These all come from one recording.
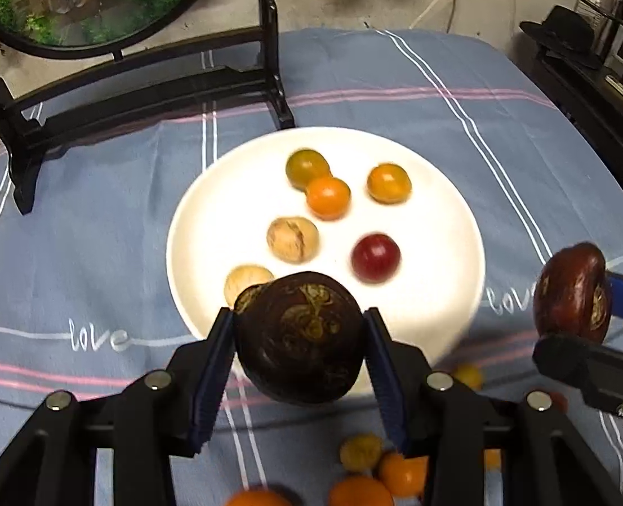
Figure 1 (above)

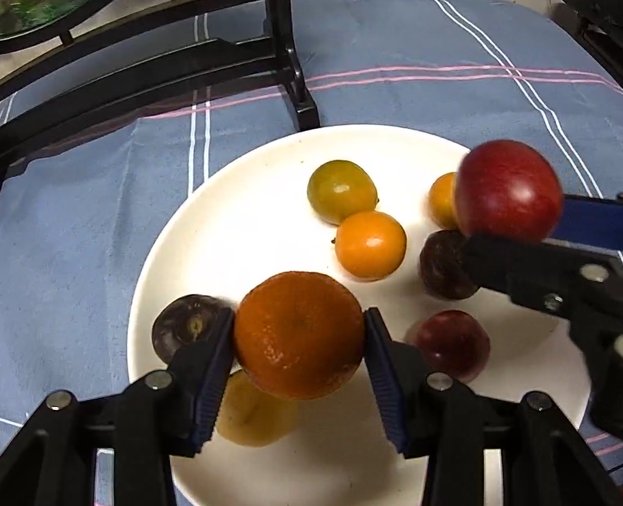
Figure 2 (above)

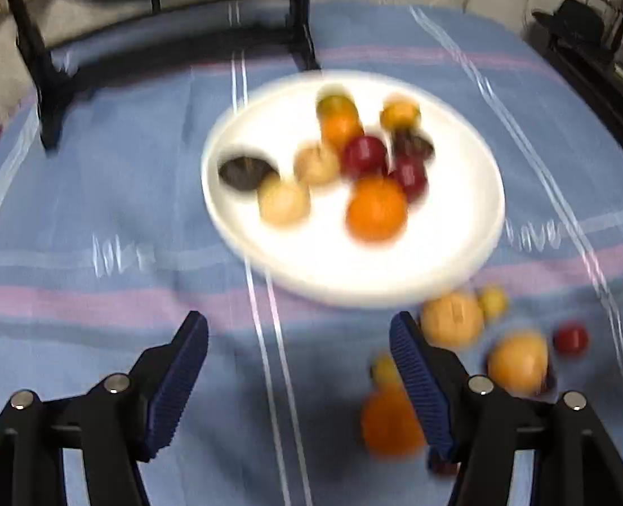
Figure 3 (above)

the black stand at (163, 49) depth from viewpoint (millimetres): 343
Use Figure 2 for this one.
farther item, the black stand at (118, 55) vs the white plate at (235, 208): black stand
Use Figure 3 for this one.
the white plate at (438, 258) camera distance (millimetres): 255
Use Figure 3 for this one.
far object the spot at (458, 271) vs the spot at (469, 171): spot at (469, 171)
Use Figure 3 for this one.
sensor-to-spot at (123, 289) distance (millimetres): 239
